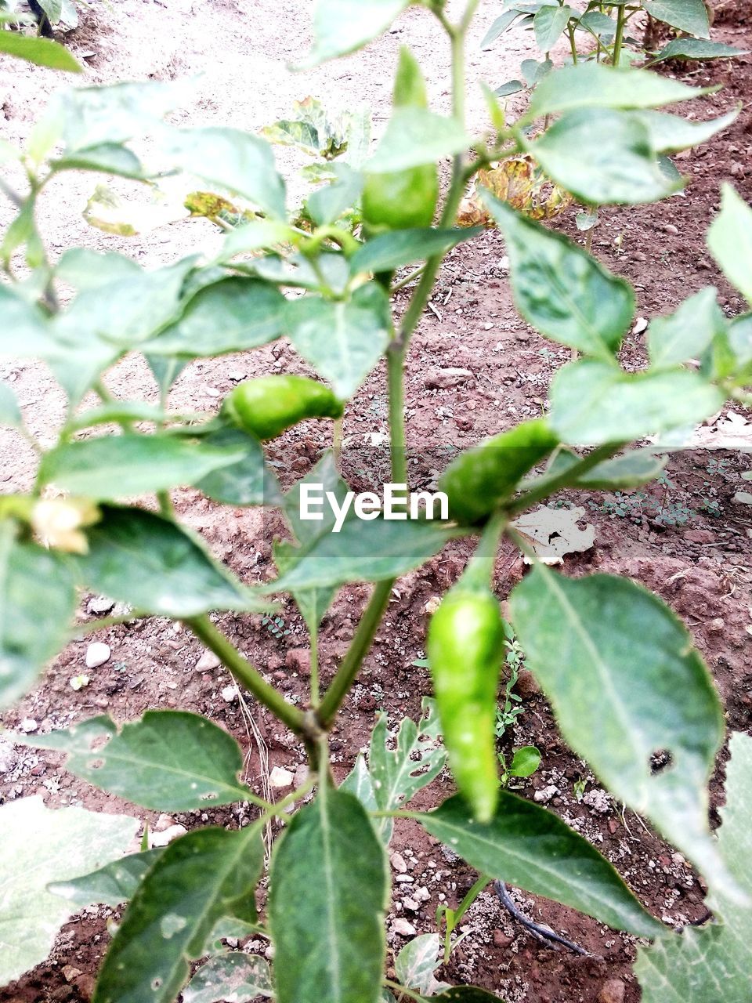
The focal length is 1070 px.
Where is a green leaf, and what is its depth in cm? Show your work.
Location: (627, 698)
Edge pixels: (540, 566), (733, 885)
Size in pixels = sqrt((733 - 540)**2 + (885 - 566)**2) = 373 px
True size ~ 8.3 cm
Depth = focal length * true size / size in pixels = 1070 * 8.3 / 373 = 23.8 cm
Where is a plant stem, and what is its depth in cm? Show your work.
Location: (355, 654)
Edge pixels: (321, 726), (389, 579)
Size in pixels = sqrt((389 - 321)**2 + (726 - 579)**2) = 162 px
True size ~ 4.8 cm
Depth = focal length * true size / size in pixels = 1070 * 4.8 / 162 = 31.7 cm
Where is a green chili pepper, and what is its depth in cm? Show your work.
Location: (469, 675)
Edge pixels: (475, 816), (493, 519)
Size in pixels = sqrt((493 - 475)**2 + (816 - 519)**2) = 298 px
True size ~ 7.2 cm
Depth = focal length * true size / size in pixels = 1070 * 7.2 / 298 = 25.9 cm
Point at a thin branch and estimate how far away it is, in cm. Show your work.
Location: (533, 926)
Edge pixels: (493, 888), (589, 957)
Size in pixels = sqrt((589 - 493)**2 + (957 - 888)**2) = 118 px
True size ~ 5.1 cm
Depth = focal length * true size / size in pixels = 1070 * 5.1 / 118 = 46.2 cm
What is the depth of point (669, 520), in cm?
63.4
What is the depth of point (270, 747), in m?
0.53
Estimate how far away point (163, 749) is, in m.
0.34
